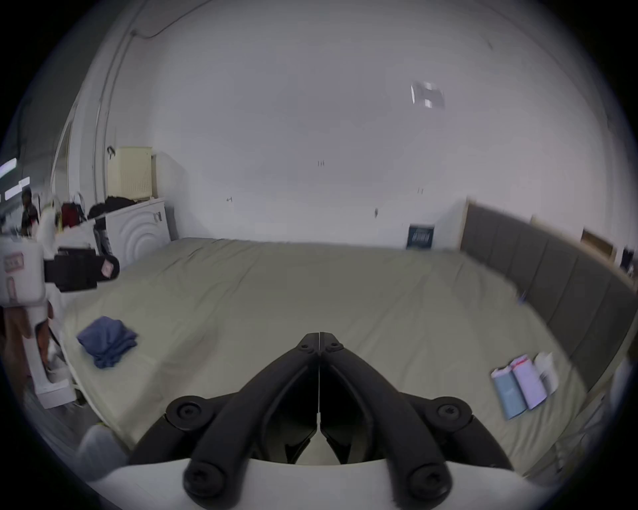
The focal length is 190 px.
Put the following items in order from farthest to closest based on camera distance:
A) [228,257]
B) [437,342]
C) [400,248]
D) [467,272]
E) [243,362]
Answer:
[400,248], [228,257], [467,272], [437,342], [243,362]

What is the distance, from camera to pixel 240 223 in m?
1.240

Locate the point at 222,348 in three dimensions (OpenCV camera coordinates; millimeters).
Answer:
(-234, 225, 381)

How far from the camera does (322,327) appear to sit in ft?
1.538

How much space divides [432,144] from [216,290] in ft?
4.414

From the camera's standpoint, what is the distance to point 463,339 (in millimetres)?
378

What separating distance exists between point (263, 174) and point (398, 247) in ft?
3.239

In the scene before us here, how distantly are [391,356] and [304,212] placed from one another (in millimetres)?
962

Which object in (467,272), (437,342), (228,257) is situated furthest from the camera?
(228,257)

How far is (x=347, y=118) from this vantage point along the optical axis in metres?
0.906

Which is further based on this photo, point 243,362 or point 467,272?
point 467,272

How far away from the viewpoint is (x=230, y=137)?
102.5 cm

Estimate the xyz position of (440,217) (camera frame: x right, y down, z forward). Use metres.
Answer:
(0.778, -0.239, 1.034)

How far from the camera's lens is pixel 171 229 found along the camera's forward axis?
4.478ft

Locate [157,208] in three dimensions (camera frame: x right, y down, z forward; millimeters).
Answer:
(-1243, -360, 1068)

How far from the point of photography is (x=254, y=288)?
63.5 cm

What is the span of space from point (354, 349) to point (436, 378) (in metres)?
0.203

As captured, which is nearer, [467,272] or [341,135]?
[467,272]

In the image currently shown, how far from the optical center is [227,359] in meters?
0.355

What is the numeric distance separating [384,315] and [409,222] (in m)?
0.788

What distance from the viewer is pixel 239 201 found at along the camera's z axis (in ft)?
3.892

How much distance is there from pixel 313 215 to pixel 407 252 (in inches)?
23.66

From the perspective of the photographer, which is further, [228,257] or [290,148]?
[290,148]
